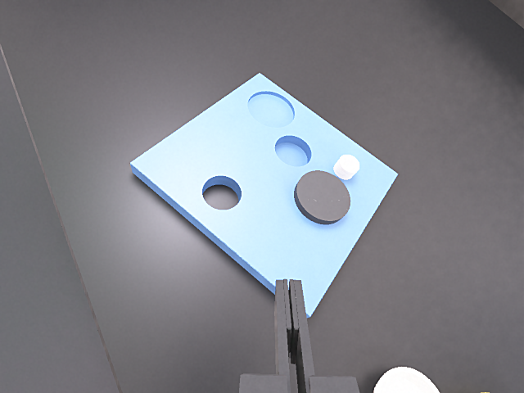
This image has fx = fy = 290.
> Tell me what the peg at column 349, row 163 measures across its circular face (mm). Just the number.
21
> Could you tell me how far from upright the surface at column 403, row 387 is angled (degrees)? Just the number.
90
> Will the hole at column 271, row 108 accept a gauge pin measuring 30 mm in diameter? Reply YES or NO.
YES.
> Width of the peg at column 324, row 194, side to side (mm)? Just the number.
53
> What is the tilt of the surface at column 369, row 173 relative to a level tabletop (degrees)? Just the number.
0
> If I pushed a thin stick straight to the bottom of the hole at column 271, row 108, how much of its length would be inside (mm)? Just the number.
4
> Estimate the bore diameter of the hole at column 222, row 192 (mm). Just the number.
34
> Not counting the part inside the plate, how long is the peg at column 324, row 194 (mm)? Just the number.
8
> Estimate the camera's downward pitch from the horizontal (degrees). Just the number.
59
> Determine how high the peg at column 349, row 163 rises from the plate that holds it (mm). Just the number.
14
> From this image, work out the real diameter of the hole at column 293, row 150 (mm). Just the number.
39
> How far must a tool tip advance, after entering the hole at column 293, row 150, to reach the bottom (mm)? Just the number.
12
